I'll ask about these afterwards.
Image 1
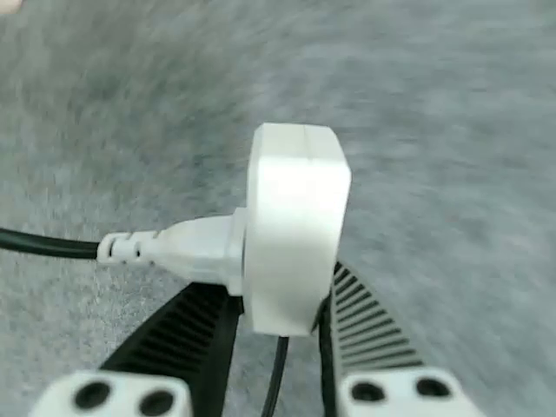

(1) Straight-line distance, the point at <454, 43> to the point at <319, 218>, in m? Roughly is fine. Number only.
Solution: 0.12
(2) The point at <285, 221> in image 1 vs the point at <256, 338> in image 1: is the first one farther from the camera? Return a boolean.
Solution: False
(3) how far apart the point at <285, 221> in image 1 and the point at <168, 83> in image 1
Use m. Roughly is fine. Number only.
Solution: 0.14
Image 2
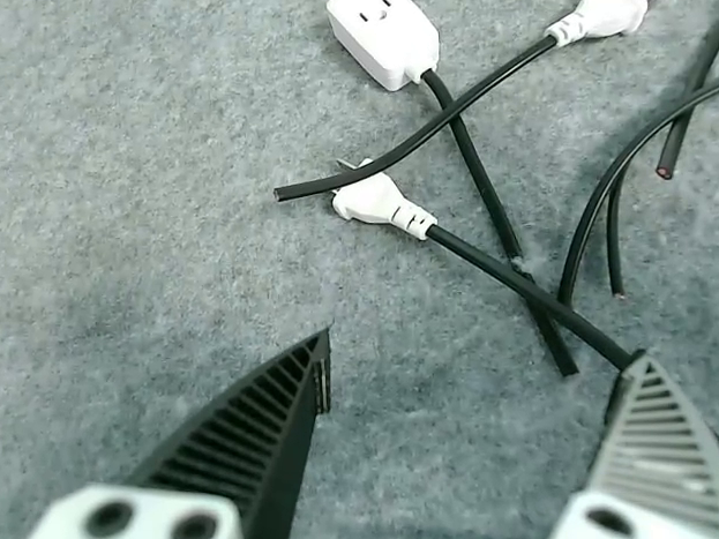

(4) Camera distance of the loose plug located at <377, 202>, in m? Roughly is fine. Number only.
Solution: 0.19
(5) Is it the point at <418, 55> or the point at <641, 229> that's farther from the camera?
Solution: point at <418, 55>
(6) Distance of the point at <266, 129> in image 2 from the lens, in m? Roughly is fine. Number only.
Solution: 0.23
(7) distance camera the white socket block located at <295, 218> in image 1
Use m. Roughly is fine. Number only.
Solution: 0.09
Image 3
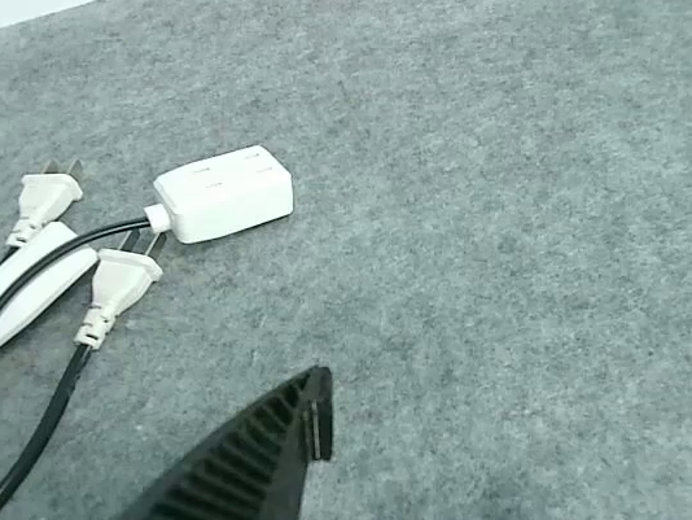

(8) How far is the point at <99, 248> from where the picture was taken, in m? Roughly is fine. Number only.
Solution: 0.25
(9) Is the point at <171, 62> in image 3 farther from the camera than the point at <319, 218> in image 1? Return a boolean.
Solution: True
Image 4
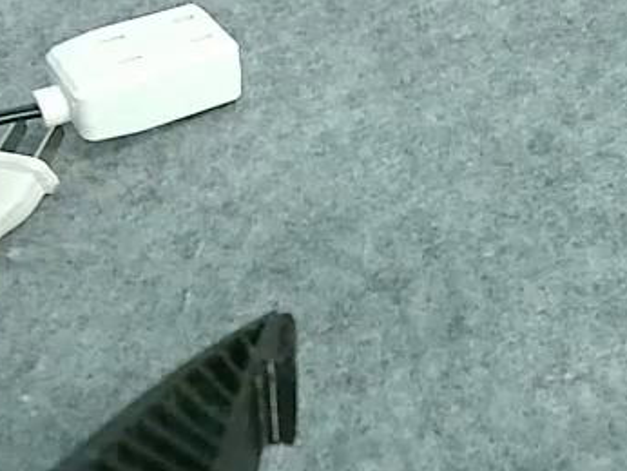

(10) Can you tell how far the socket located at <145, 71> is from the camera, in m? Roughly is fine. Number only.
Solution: 0.22
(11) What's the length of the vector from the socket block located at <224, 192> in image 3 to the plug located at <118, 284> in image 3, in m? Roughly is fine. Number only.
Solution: 0.05
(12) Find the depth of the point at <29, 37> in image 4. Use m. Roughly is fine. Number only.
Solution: 0.27
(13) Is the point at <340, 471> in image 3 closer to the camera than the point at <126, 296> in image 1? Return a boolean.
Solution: True
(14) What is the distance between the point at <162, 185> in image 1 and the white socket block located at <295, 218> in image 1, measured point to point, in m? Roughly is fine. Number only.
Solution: 0.14
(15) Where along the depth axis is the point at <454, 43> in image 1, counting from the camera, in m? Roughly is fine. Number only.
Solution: 0.17
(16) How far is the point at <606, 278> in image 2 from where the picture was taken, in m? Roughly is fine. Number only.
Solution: 0.18
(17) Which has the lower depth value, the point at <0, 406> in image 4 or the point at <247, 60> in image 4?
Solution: point at <0, 406> in image 4
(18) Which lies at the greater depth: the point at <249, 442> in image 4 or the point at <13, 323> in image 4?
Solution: point at <13, 323> in image 4
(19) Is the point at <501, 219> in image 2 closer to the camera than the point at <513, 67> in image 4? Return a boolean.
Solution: True
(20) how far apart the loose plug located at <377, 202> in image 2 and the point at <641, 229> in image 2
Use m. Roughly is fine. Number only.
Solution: 0.09
